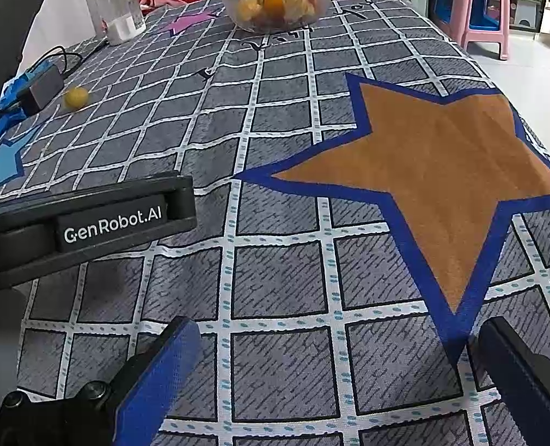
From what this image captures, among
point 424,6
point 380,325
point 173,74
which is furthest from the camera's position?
point 424,6

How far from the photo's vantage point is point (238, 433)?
0.099 meters

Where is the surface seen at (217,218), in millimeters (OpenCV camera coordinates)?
(-28, -2, 161)

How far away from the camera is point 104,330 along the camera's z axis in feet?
0.440

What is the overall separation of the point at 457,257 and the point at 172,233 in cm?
10.8

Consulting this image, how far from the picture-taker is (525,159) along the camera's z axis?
0.440 ft

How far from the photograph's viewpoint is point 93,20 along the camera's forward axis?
4.164ft

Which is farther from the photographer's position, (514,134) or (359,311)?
(514,134)

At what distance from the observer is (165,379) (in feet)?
0.285

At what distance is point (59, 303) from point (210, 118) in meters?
0.152

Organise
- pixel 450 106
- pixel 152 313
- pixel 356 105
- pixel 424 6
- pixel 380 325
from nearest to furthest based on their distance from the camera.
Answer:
pixel 380 325 → pixel 152 313 → pixel 450 106 → pixel 356 105 → pixel 424 6

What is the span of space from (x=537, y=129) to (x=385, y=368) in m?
1.272

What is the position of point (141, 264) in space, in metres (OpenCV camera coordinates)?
(-0.065, 0.020, 0.153)

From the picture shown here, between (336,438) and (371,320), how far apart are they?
4.5cm

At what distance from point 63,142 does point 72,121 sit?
0.042 m

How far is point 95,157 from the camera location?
8.94 inches

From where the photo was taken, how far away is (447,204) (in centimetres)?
13.5

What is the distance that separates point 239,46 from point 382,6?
0.184m

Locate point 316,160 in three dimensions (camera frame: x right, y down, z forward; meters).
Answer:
(0.021, -0.033, 0.174)

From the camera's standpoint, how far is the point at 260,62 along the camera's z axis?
272 mm

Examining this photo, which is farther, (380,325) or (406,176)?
(406,176)

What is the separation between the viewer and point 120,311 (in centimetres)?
13.9
